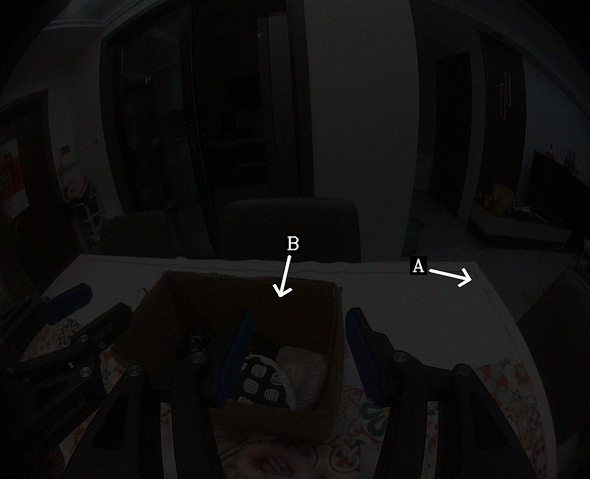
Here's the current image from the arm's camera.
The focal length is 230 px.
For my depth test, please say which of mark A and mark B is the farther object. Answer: mark A
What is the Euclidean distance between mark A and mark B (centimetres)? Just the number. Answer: 46.1
